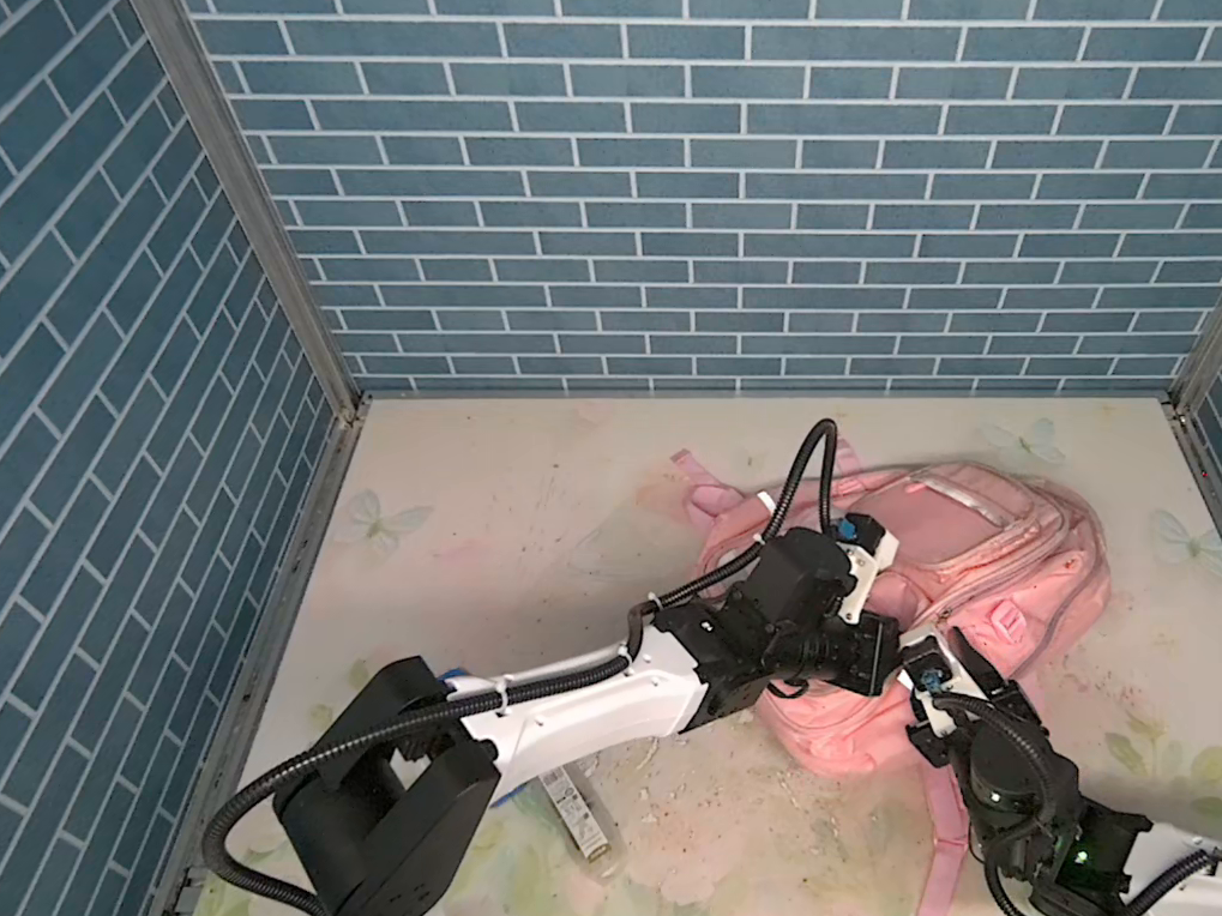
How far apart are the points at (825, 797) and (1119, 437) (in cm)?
67.0
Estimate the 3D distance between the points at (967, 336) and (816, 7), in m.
0.486
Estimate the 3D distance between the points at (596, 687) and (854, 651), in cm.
26.7
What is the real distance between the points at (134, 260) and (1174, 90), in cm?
106.0
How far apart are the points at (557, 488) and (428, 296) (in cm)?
30.0
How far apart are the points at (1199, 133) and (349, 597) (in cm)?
110.2
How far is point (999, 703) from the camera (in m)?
0.726
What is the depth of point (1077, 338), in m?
1.213
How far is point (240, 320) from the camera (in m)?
1.024
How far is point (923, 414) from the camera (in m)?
1.226
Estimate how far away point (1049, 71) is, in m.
0.918
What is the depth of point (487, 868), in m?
0.839
